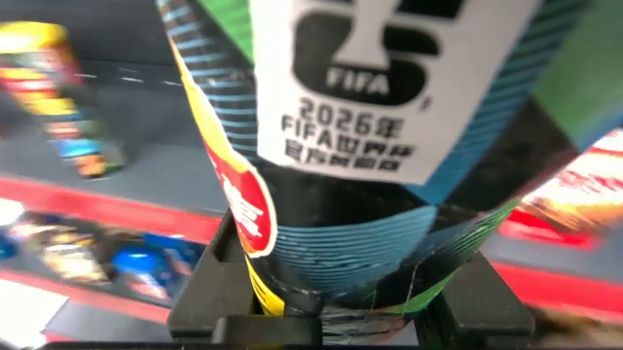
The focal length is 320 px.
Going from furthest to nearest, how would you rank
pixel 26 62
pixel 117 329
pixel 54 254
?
pixel 117 329 > pixel 54 254 > pixel 26 62

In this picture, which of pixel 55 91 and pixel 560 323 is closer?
pixel 55 91

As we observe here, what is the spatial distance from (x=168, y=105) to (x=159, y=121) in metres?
0.049

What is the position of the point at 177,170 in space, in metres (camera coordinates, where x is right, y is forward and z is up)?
(-0.209, 0.499, 0.006)

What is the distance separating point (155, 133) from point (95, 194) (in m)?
0.147

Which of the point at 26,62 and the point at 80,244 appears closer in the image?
the point at 26,62

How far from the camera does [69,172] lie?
50.0cm

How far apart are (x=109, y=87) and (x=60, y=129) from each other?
328 mm

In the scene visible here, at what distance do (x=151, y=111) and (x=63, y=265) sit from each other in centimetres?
45.3

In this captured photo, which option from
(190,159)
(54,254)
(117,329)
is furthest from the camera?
(117,329)

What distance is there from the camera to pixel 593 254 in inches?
14.39

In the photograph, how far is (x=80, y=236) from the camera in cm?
69.8

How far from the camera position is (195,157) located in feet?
1.703

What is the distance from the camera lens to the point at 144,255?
68.5 centimetres

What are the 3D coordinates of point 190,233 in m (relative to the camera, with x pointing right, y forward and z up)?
(-0.171, 0.451, -0.085)

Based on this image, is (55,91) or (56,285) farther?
(56,285)

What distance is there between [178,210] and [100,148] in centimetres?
14.6

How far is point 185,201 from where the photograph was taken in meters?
0.455

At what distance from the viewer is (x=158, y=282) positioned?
0.692 meters

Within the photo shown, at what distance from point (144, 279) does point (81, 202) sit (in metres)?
0.289

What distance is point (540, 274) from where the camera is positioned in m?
0.359

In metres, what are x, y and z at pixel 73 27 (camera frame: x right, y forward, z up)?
(-0.487, 0.647, 0.301)

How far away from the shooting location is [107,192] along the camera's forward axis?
1.534 ft
